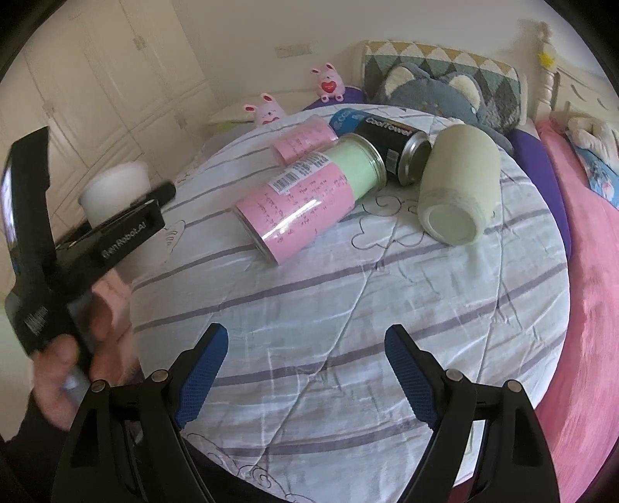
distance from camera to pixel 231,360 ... 6.8 inches.
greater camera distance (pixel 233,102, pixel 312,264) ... Pixel 233,102.
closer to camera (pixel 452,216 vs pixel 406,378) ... Pixel 406,378.
